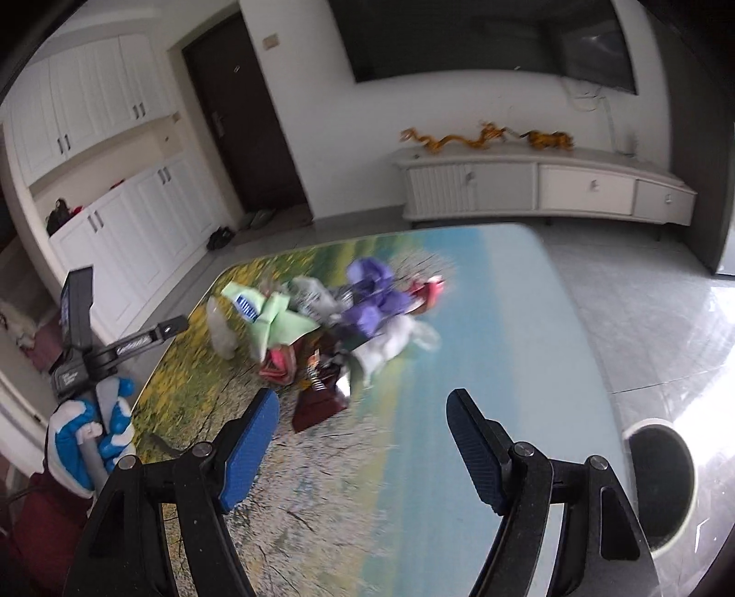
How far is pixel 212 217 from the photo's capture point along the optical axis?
85.83 inches

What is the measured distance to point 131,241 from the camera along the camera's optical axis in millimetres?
1421

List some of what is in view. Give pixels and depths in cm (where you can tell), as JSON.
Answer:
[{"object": "bin", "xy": [662, 482]}, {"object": "trash", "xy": [312, 298], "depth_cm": 30.5}]

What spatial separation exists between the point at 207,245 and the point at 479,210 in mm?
2160

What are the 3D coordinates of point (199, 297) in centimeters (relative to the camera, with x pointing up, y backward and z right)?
(15.1, -163.7, -107.2)

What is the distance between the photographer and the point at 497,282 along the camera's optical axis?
12.17 inches

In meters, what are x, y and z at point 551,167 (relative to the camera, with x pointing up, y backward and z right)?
(0.670, -0.897, 0.828)

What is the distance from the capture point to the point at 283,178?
208.6cm

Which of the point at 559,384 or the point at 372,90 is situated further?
the point at 372,90

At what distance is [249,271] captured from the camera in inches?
19.76

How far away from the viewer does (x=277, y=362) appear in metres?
0.269

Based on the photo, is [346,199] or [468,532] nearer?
[468,532]

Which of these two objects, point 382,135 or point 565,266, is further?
point 382,135

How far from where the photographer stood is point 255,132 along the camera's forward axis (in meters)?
1.828

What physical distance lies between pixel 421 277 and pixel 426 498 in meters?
0.259

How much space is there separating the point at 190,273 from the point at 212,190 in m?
0.784

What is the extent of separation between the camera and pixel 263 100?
161.0 centimetres

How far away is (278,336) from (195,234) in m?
2.326
